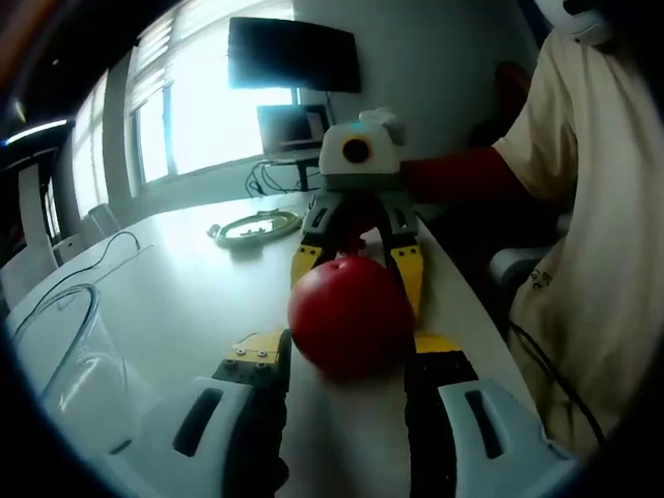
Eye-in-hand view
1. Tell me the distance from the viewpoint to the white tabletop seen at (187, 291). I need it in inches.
7.9 inches
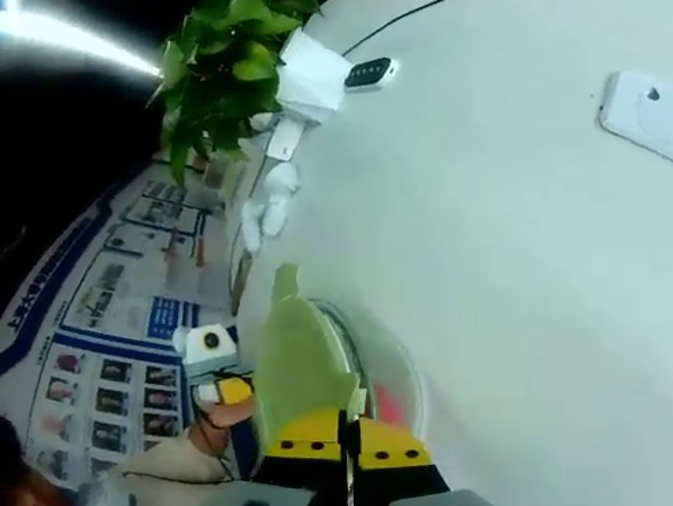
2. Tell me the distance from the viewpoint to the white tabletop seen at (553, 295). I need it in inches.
5.0 inches
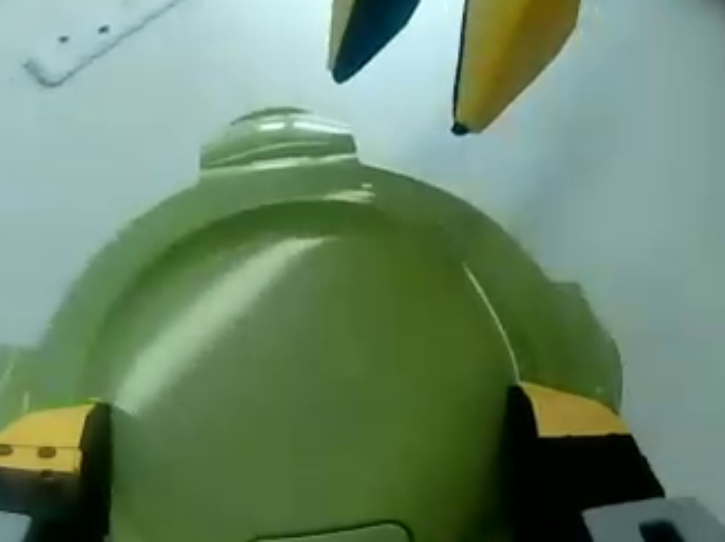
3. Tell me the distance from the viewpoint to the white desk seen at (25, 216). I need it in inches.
8.3 inches
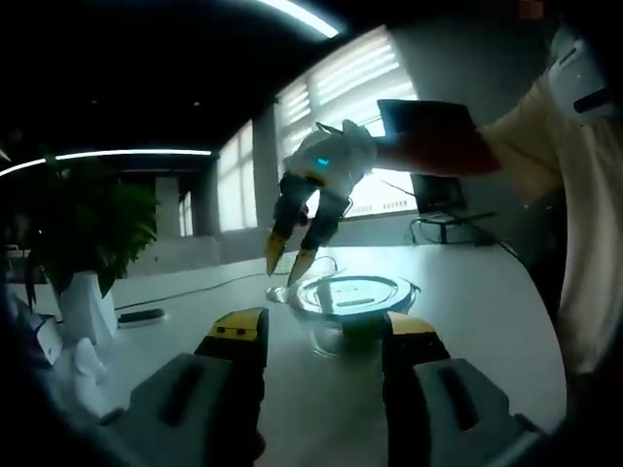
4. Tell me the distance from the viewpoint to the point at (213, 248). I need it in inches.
43.8 inches
